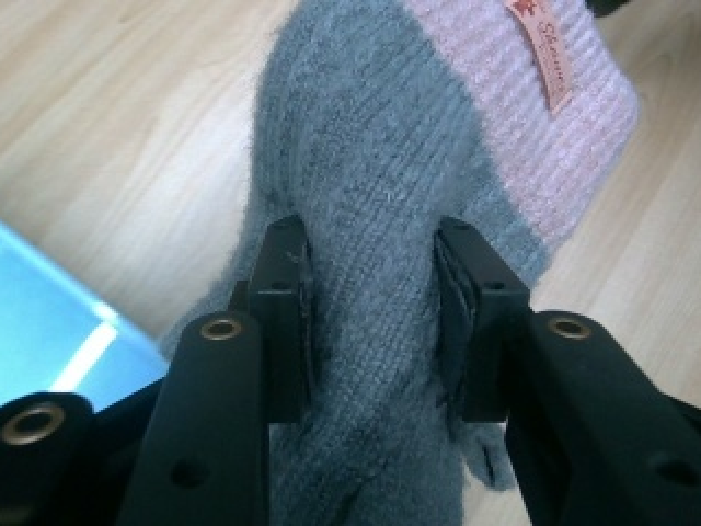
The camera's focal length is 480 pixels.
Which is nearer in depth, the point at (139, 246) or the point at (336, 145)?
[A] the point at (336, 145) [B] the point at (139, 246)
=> A
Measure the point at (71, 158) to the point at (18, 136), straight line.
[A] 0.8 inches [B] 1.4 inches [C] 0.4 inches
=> B
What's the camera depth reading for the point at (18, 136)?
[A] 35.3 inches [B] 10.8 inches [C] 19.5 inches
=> B
